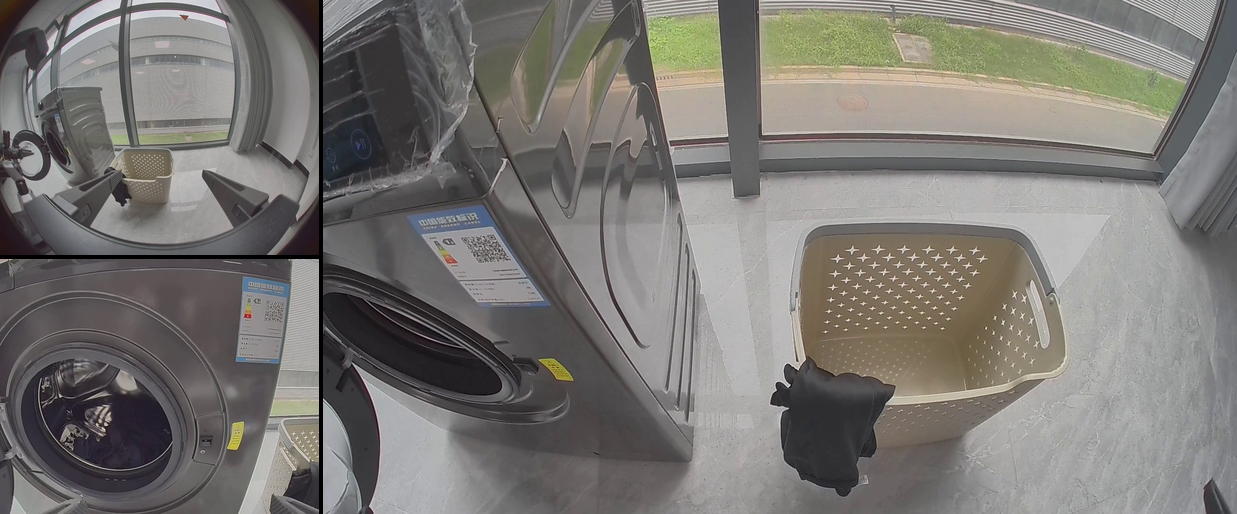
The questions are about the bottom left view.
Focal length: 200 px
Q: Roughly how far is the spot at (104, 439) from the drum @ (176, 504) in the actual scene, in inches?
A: 10 inches.
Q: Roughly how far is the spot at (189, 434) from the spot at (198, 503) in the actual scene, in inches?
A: 7 inches.
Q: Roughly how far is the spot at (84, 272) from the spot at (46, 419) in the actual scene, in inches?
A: 14 inches.
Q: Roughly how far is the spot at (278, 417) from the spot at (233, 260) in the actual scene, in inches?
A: 48 inches.
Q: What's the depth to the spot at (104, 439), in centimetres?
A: 49 centimetres.
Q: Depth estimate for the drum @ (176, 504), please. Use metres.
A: 0.36 metres.
